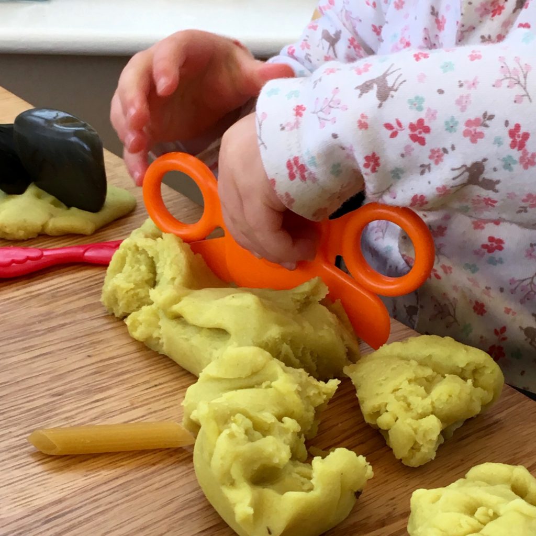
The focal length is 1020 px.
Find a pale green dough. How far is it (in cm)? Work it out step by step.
Location: (220, 310)
Endpoints: (107, 275), (357, 353)
Span in pixels = sqrt((357 - 107)**2 + (353 - 275)**2) = 262 px
Physical span ~ 9.1 cm
Distance from the camera = focal length * physical span / span in pixels = 1020 * 9.1 / 262 = 35.4 cm
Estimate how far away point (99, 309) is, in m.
0.384
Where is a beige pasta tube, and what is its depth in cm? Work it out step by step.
Location: (110, 437)
Endpoints: (29, 440), (192, 436)
Span in pixels = sqrt((192 - 29)**2 + (440 - 436)**2) = 163 px
Physical span ~ 5.1 cm
Distance from the camera = focal length * physical span / span in pixels = 1020 * 5.1 / 163 = 31.9 cm
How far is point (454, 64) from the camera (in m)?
0.310
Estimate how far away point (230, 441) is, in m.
0.292
